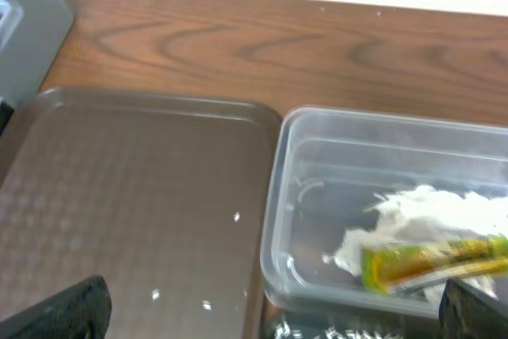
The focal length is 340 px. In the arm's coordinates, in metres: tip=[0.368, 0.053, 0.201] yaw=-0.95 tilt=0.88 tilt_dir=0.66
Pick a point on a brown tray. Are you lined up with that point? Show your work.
Brown tray: at (119, 195)
Where the gripper would land if lowered vertically: (281, 334)
Error right in the image ~ -0.162 m
Error up in the image ~ 0.126 m
Image right, in the arm's axes = (cos(yaw), sin(yaw)) = (cos(-0.95), sin(-0.95)) = (0.582, -0.813)
Image up, in the arm's axes = (-sin(yaw), cos(yaw)) = (0.813, 0.582)
Move = error right * image right + error up * image up = -0.162 * (0.582, -0.813) + 0.126 * (0.813, 0.582) = (0.008, 0.205) m
Target = tip + move = (0.368, 0.053) + (0.008, 0.205) = (0.376, 0.258) m
Length of the move = sqrt(0.008**2 + 0.205**2) = 0.205 m
Lined up (within 0.02 m)? 0.205 >= 0.02, so no
